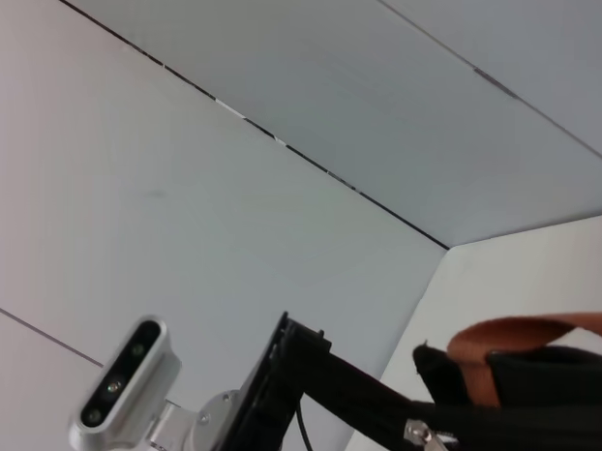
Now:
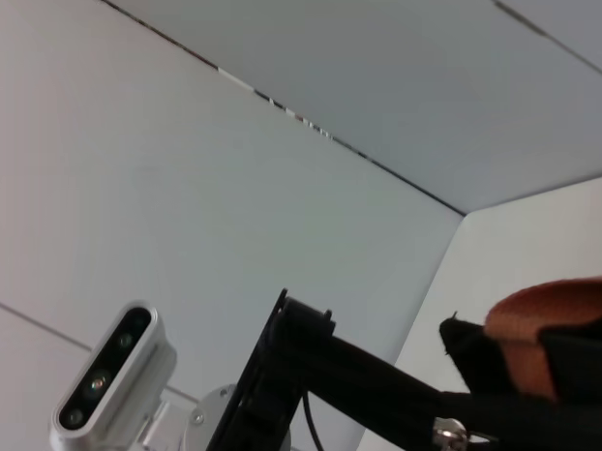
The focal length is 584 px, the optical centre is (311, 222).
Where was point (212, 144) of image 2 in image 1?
[216, 172]
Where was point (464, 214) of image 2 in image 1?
[447, 248]
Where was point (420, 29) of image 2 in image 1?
[410, 85]
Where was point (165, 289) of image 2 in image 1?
[165, 305]
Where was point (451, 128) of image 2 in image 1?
[436, 170]
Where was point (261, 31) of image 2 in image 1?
[268, 74]
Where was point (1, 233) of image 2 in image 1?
[15, 245]
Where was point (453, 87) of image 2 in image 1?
[438, 136]
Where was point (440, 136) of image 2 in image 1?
[427, 177]
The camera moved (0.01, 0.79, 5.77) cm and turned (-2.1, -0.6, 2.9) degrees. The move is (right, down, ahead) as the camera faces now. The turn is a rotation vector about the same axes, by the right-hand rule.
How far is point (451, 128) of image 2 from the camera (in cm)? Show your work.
Same point in image 1: (436, 170)
Lens distortion: small
Corrected for the turn = (436, 170) rotated by (2.1, 0.6, -2.9) degrees = (440, 142)
Disparity in y = 142 − 128 = 14 px
Pixels from centre = 142 − 222 = -80 px
Depth = (focal length × move down − pixels from centre × move ahead) ÷ disparity = (584 × 0.79 − (-80) × 5.77) ÷ 14 = (461.36 − (-461.6)) ÷ 14 = 922.96 ÷ 14 = 65.9 cm
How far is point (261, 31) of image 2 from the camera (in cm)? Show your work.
Same point in image 1: (268, 74)
Lens distortion: small
Corrected for the turn = (268, 74) rotated by (2.1, 0.6, -2.9) degrees = (266, 53)
Disparity in y = 53 − 31 = 22 px
Pixels from centre = 53 − 222 = -169 px
Depth = (focal length × move down − pixels from centre × move ahead) ÷ disparity = (584 × 0.79 − (-169) × 5.77) ÷ 22 = (461.36 − (-975.13)) ÷ 22 = 1436.49 ÷ 22 = 65.3 cm
